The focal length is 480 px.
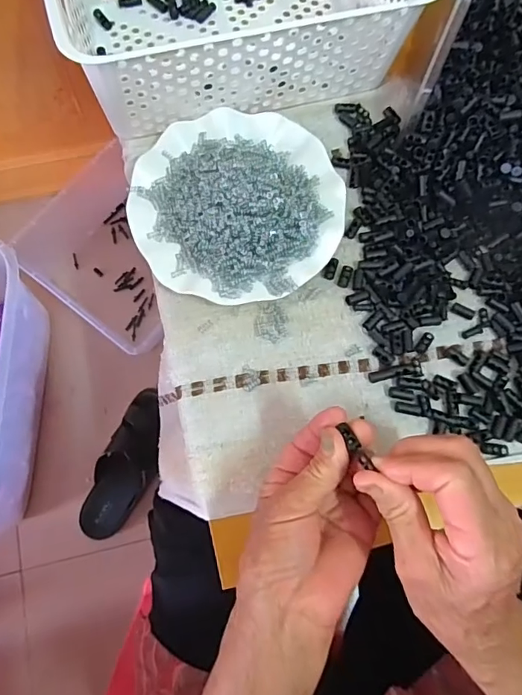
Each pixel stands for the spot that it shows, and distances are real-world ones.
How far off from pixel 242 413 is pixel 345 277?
147 mm

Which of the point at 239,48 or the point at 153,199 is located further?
the point at 153,199

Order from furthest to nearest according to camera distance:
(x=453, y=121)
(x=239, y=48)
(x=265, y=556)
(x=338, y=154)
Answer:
(x=338, y=154)
(x=453, y=121)
(x=239, y=48)
(x=265, y=556)

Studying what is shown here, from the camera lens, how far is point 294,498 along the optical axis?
0.306 meters

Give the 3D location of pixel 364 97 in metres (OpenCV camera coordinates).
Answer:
(0.102, -0.247, 0.462)

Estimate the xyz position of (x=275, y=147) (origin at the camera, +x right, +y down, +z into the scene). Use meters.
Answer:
(0.013, -0.185, 0.431)

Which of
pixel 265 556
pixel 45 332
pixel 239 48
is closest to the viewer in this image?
pixel 265 556

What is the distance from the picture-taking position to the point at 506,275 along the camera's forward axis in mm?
423

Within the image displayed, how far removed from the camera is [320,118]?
456 millimetres

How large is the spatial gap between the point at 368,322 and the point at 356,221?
94mm

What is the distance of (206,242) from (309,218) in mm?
89

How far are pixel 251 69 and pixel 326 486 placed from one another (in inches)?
13.07

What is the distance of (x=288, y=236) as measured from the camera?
39.7cm

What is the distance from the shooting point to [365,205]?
1.421 ft

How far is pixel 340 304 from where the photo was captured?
416 mm

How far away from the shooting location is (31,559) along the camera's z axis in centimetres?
79.8

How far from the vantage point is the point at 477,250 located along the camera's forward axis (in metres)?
0.435

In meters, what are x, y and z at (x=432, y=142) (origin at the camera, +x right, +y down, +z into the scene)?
(0.145, -0.175, 0.406)

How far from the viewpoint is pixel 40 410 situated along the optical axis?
831 millimetres

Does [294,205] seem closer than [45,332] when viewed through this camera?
Yes

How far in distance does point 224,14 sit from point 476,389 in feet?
1.455

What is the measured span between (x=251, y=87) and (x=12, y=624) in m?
0.854
